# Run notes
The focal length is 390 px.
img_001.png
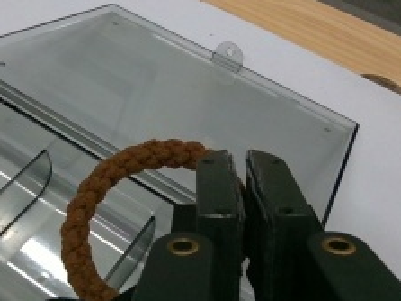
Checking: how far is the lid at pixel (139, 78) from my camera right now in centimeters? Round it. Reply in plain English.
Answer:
24 cm.
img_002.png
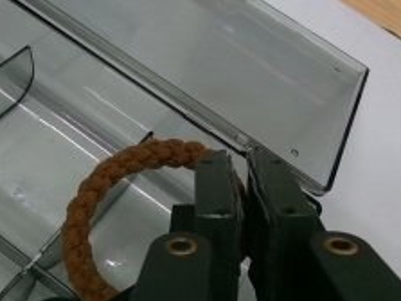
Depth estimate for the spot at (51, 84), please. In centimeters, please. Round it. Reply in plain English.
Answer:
Estimated at 16 cm.
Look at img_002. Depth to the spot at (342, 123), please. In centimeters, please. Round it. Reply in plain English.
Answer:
About 20 cm.
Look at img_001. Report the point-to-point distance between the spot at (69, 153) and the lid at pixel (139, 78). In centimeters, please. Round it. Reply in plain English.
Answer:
About 9 cm, straight-line.
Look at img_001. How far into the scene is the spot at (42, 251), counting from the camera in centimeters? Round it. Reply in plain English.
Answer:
17 cm.
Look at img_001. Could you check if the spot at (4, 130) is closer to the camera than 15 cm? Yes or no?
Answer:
No
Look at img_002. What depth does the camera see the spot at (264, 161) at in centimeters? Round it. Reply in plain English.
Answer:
10 cm from the camera.
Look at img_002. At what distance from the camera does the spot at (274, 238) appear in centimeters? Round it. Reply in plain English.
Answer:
Roughly 7 cm from the viewpoint.
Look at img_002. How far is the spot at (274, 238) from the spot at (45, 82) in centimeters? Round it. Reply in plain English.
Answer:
About 13 cm.
